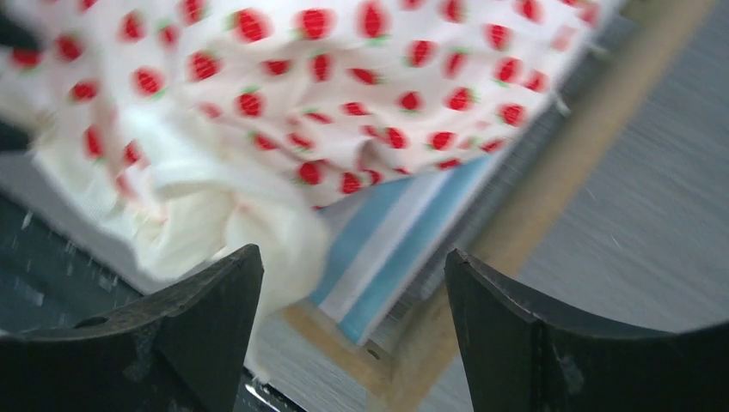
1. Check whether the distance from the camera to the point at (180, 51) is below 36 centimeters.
Yes
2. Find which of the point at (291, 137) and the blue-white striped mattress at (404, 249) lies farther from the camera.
The blue-white striped mattress at (404, 249)
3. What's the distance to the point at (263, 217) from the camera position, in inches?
7.7 inches
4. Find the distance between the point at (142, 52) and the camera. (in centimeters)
21.9 centimeters
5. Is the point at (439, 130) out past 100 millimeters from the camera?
Yes
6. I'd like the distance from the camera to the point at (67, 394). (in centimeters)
5.5 centimeters
